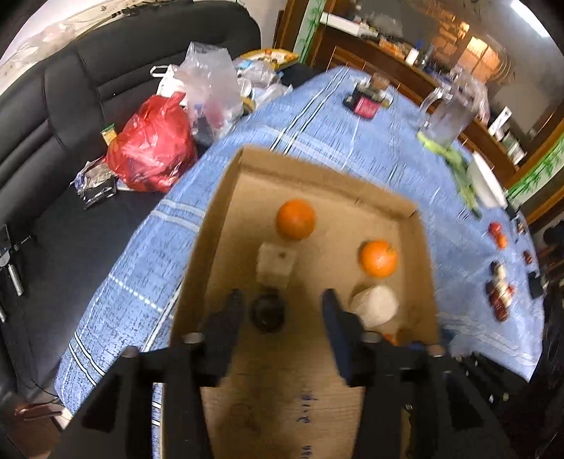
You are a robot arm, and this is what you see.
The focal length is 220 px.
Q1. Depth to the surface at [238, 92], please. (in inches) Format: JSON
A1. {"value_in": 24.2}

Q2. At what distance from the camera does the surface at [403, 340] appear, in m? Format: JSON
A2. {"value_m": 0.178}

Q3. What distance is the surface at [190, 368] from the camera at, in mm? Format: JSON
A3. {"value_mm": 59}

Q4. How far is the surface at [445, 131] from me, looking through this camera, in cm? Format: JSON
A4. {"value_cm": 35.6}

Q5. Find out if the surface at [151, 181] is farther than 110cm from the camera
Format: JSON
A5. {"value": false}

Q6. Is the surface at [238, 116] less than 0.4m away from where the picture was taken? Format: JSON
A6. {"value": false}

